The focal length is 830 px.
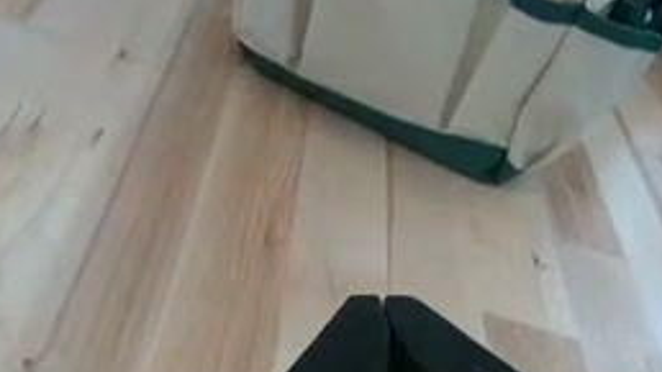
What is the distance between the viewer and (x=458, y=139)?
46.0 cm

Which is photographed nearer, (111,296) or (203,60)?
(111,296)

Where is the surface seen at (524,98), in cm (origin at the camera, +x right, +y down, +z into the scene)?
(10.0, -4.5, 43.5)

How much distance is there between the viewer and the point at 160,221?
0.356 meters

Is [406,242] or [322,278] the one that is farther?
[406,242]

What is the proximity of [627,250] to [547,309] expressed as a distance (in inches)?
3.78

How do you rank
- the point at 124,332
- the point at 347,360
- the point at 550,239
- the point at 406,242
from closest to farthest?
1. the point at 347,360
2. the point at 124,332
3. the point at 406,242
4. the point at 550,239

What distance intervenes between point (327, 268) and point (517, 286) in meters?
0.100

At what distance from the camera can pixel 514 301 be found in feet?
1.298

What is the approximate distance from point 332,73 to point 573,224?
16.1cm

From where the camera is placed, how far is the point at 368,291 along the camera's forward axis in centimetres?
36.6

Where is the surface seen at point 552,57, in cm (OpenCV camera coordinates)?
(11.0, -6.4, 41.8)

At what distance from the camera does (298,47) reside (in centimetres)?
46.0

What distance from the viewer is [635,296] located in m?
0.435

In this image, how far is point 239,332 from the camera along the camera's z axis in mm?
319

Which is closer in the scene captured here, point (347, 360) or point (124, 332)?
point (347, 360)

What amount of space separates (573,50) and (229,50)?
20.2 centimetres

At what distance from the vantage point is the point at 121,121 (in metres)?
0.406

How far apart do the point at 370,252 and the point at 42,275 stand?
15.0 cm

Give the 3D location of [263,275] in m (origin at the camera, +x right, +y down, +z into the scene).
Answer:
(-0.029, 0.038, 0.350)

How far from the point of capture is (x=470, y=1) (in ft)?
1.348

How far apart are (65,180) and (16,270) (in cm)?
6.2

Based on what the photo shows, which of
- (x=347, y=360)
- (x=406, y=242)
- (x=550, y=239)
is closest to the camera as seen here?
(x=347, y=360)
